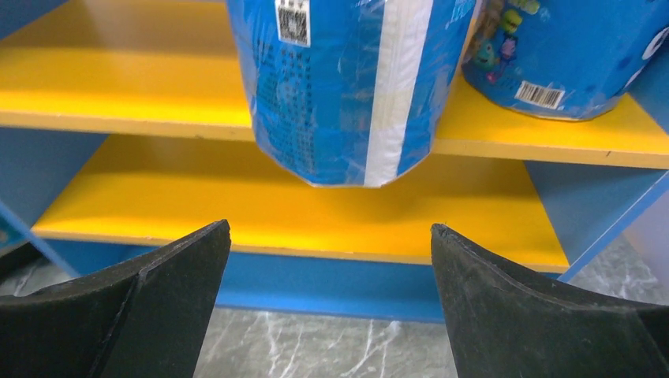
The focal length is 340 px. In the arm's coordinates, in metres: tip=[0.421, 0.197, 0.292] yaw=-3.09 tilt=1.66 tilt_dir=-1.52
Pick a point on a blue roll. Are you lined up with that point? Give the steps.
Blue roll: at (349, 61)
Going straight down, the gripper lands at: (332, 349)
Error right in the image ≈ 0.008 m
Error up in the image ≈ 0.028 m
Image right, in the arm's axes = (cos(yaw), sin(yaw)) = (cos(-3.09), sin(-3.09)) = (-0.999, -0.052)
Image up, in the arm's axes = (-sin(yaw), cos(yaw)) = (0.052, -0.999)
Move = error right * image right + error up * image up = 0.008 * (-0.999, -0.052) + 0.028 * (0.052, -0.999) = (-0.007, -0.028) m
Target = tip + move = (0.421, 0.197) + (-0.007, -0.028) = (0.414, 0.169) m
Distance to move = sqrt((-0.007)^2 + (-0.028)^2) = 0.029 m
Lined up (within 0.02 m)? 0.029 >= 0.02, so no
